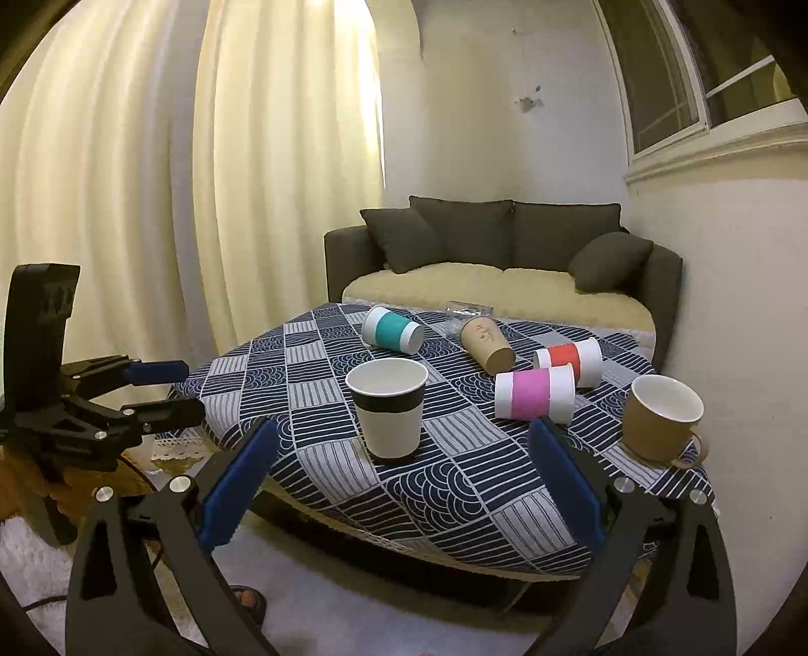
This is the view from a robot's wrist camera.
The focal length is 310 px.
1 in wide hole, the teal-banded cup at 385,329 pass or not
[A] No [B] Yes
[A] No
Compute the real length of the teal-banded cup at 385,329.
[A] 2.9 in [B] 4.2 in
[B] 4.2 in
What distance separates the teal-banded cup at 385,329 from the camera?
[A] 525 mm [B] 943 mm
[A] 525 mm
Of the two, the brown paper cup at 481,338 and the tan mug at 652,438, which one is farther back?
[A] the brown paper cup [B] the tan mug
[A] the brown paper cup
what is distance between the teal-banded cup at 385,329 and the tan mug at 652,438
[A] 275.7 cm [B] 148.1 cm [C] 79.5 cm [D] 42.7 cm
[D] 42.7 cm
